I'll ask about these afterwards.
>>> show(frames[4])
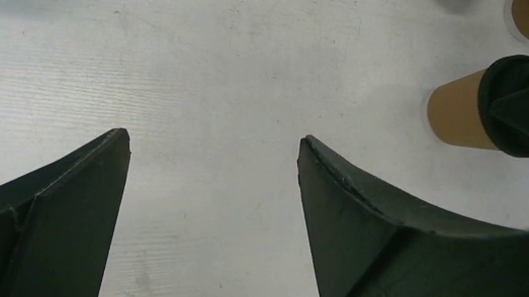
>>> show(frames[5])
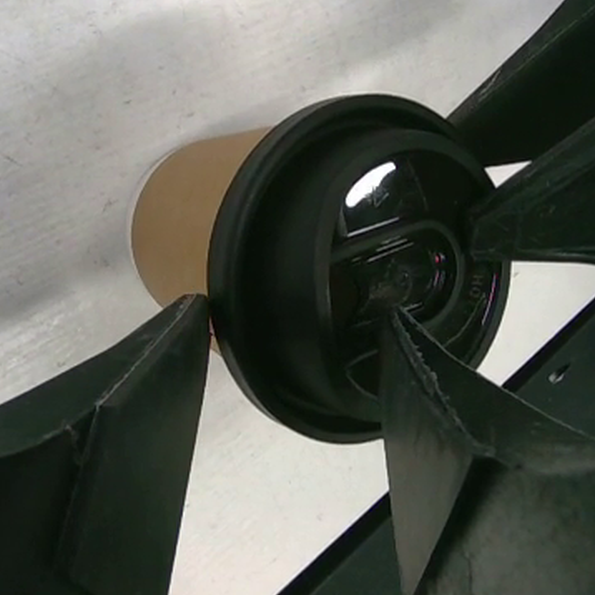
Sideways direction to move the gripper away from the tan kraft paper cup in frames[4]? left
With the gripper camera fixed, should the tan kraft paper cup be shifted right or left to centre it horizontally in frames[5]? right
